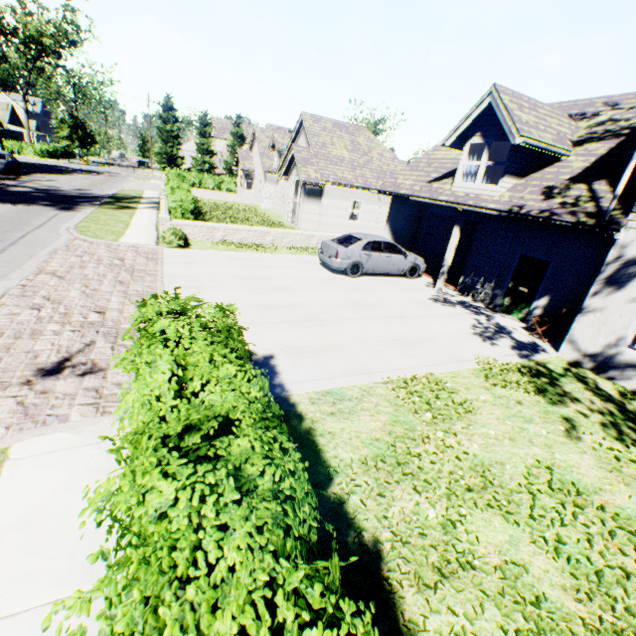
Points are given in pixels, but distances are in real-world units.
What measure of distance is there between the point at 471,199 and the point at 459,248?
397 centimetres

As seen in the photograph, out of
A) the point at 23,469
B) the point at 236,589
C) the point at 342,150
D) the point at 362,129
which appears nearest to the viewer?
the point at 236,589

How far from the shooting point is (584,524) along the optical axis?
157 inches

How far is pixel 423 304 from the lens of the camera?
11234 millimetres

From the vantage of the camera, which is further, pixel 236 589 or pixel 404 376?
pixel 404 376

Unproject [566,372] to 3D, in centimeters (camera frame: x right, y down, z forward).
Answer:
(627, 137, 802)

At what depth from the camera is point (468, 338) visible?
9.02 m

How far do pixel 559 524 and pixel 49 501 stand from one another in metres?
5.79

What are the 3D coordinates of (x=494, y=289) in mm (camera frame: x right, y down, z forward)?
(6643, -1067, 11977)

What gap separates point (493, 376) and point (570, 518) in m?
3.45

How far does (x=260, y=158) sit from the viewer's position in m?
33.8

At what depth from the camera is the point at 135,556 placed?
54.8 inches

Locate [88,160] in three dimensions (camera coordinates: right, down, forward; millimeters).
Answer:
(-44052, -30291, 61156)

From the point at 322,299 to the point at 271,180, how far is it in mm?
26272

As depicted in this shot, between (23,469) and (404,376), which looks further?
(404,376)

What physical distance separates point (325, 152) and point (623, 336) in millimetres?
20253

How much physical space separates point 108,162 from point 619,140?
85359 mm

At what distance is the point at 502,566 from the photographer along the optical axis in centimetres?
334

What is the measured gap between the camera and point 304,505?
6.06ft

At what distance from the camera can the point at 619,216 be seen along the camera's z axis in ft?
25.3

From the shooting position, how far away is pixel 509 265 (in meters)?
11.4

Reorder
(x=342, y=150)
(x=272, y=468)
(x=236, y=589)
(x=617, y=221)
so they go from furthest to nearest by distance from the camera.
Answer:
(x=342, y=150), (x=617, y=221), (x=272, y=468), (x=236, y=589)

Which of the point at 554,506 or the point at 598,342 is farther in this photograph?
the point at 598,342
